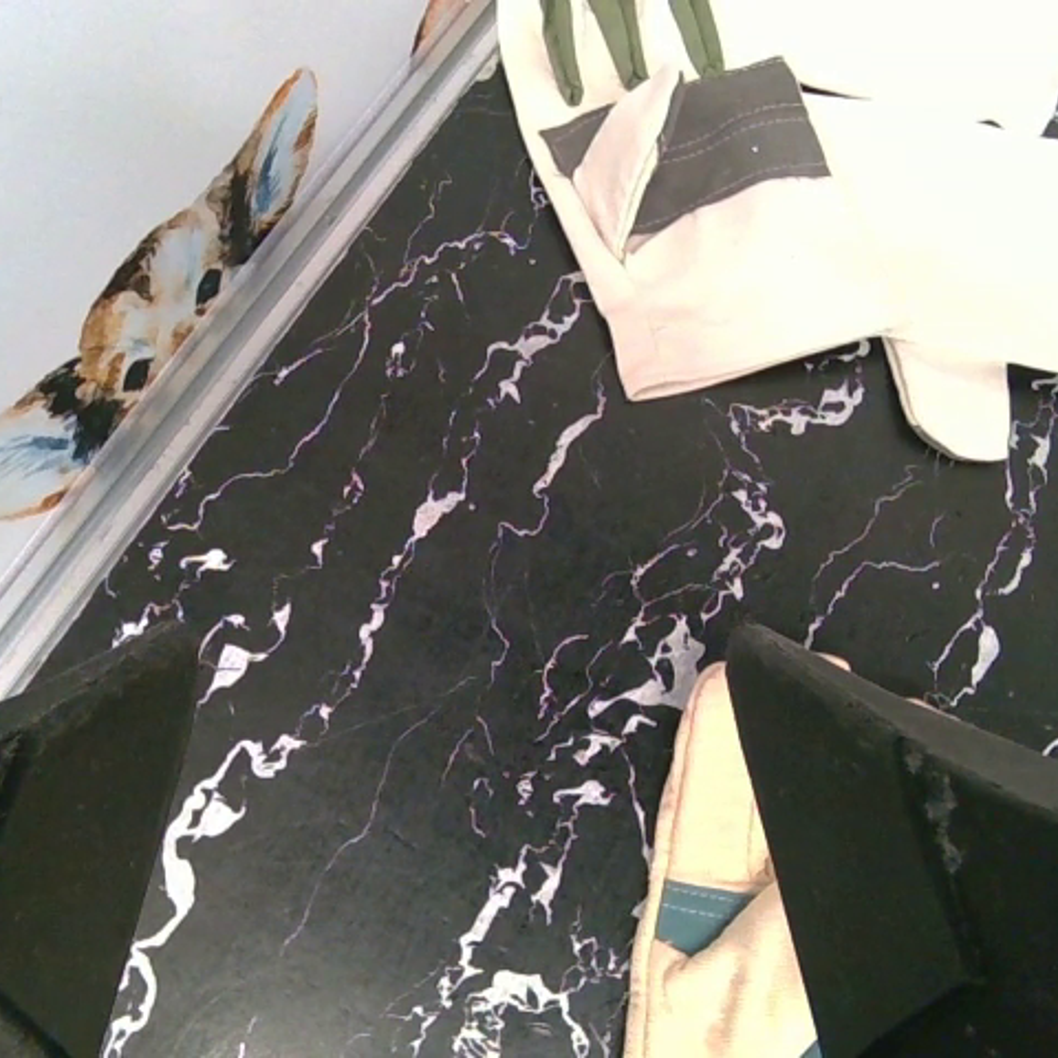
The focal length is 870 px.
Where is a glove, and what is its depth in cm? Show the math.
Position in the image: (710, 225)
Opposite edges: (561, 219), (808, 119)
Apparent size = sqrt((808 - 561)^2 + (219 - 119)^2) = 266 px
True size ≈ 13.1 cm
Distance from the camera = focal length * true size / apparent size = 870 * 13.1 / 266 = 42.8 cm
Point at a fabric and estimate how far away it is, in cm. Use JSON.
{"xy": [715, 975], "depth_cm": 30.9}
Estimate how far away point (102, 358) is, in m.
0.42
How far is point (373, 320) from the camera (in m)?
0.42
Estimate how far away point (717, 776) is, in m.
0.33
